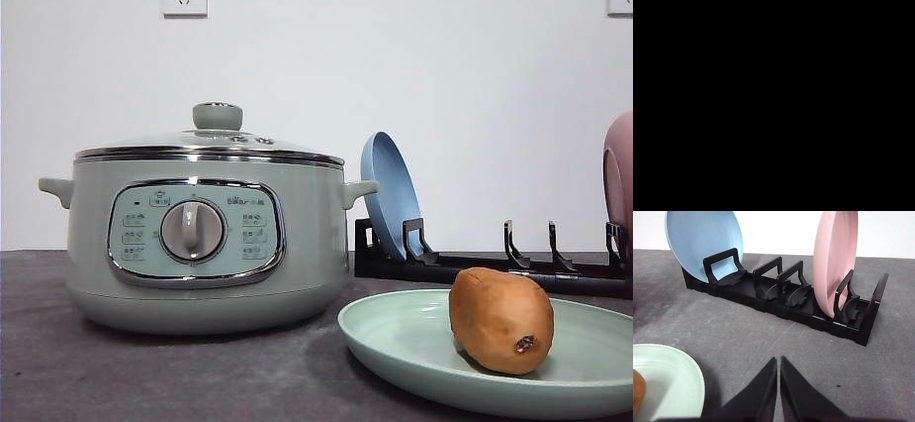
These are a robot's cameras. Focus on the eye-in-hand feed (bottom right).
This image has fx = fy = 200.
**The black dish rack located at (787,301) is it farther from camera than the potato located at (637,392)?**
Yes.

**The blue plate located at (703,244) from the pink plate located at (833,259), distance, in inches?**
11.2

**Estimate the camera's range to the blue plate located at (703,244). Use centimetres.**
44.6

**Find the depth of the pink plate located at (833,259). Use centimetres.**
36.6

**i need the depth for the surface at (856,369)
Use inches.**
10.7

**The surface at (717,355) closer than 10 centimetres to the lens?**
No.

